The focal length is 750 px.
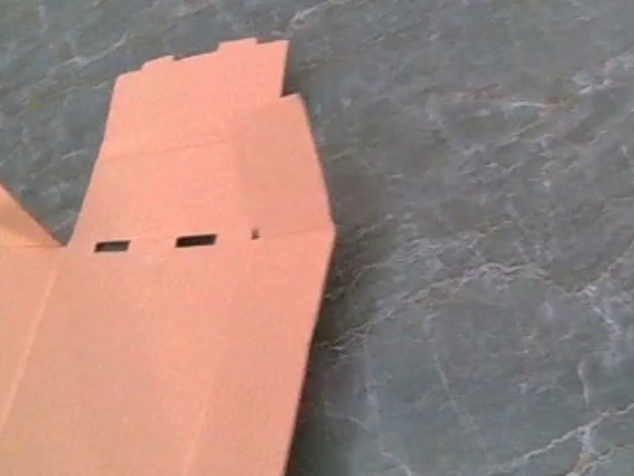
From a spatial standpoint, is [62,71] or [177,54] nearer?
[177,54]

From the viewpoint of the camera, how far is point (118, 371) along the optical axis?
28.0 cm

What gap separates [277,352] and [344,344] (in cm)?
2.4

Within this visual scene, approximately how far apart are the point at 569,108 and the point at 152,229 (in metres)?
0.165

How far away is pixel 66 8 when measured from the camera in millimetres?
411

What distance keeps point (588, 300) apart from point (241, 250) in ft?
0.402

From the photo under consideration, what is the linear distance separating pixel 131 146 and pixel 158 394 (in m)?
0.117

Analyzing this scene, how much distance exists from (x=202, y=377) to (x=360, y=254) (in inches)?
2.71

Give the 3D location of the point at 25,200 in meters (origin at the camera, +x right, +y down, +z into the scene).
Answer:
(-0.131, -0.017, 0.357)

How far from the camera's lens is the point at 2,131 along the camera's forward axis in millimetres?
387

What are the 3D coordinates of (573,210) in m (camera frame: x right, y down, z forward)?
(0.084, -0.009, 0.240)

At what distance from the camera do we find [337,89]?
0.307 m

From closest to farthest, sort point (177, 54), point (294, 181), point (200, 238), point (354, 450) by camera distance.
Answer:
point (354, 450), point (294, 181), point (200, 238), point (177, 54)

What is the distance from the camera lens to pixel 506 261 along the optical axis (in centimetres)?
24.3

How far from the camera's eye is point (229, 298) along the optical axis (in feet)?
0.878

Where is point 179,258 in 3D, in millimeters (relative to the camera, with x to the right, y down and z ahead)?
(-51, 8, 290)

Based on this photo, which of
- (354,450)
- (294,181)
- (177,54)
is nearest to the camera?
(354,450)

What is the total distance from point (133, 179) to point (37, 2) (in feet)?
0.532

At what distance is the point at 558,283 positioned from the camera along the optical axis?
0.760 feet

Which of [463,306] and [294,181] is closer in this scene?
[463,306]

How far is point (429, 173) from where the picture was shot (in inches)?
10.64

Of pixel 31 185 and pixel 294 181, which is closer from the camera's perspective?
pixel 294 181

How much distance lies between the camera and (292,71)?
32.1 centimetres
